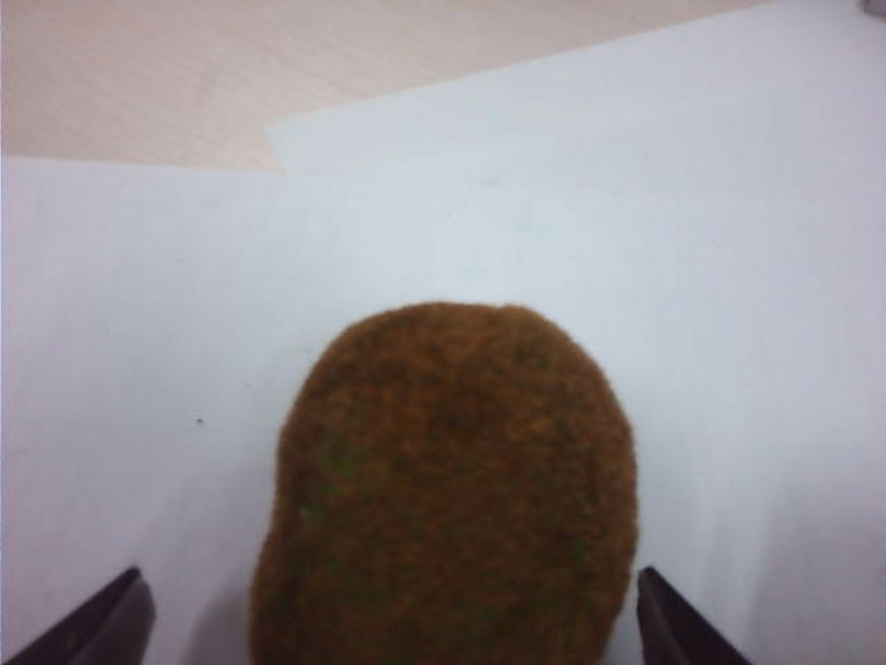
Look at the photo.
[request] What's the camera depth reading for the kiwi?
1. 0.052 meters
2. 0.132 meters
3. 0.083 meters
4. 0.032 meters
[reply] 3. 0.083 meters
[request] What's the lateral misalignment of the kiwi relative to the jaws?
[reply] 0.009 meters right
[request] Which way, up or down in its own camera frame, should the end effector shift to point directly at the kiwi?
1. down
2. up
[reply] 2. up
